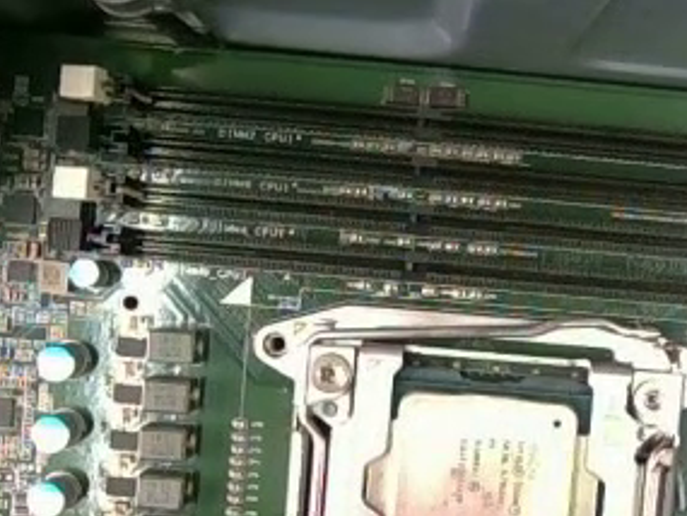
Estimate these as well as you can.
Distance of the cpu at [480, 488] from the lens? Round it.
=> around 20cm
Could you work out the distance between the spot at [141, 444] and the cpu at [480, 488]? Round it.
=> around 7cm
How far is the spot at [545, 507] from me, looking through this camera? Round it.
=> around 20cm
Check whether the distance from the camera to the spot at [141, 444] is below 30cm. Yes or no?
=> yes
